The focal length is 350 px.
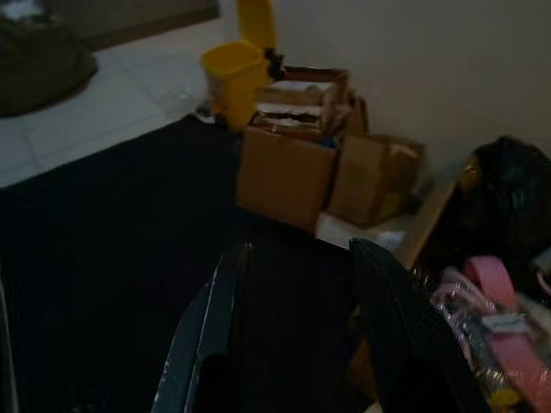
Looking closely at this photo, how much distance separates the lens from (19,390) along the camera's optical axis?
2.350 ft

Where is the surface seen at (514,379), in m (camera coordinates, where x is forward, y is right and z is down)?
(0.441, 0.298, 0.222)

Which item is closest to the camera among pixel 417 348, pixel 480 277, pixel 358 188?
pixel 417 348

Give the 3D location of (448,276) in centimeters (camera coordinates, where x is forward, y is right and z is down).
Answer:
(59.5, 29.2, 12.8)

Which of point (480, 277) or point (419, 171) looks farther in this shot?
point (419, 171)

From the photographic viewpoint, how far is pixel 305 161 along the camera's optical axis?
0.90 m

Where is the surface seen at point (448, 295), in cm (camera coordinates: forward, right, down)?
(56.0, 27.6, 15.1)

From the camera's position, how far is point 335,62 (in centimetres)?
104.7

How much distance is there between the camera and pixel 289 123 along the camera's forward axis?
0.89 m

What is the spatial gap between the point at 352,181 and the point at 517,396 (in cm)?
52.2

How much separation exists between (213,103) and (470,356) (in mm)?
1230

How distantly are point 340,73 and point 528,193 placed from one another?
1.821ft

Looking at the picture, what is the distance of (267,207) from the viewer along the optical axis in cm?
100.1

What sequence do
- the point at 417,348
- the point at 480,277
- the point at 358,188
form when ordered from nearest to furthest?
the point at 417,348 → the point at 480,277 → the point at 358,188

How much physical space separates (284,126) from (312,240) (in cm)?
32.6

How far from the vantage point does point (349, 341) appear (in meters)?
0.79

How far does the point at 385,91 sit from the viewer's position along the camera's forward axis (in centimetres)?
95.0

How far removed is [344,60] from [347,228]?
48.8 centimetres

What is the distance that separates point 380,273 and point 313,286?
833mm

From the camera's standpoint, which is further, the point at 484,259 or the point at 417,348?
the point at 484,259

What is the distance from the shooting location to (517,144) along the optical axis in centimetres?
63.5

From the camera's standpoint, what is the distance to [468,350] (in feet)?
1.58

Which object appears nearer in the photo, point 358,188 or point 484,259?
point 484,259
